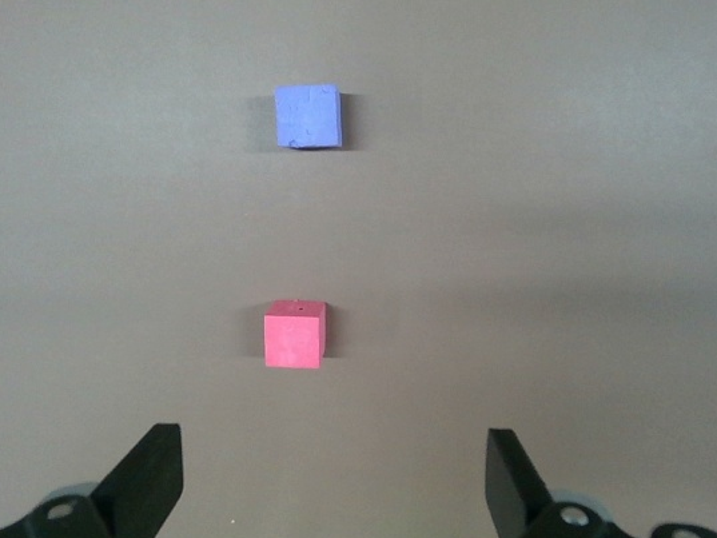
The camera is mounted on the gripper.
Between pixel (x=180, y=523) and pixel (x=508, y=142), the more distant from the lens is pixel (x=180, y=523).
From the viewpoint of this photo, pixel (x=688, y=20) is 53.2 cm away.
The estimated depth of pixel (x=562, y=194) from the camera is 57.5 cm.
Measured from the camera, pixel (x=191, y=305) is 62.1 cm away.
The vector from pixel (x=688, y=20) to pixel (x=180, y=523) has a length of 84.8 cm.
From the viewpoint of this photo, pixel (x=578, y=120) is 55.8 cm away.
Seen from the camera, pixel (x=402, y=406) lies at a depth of 63.6 cm.
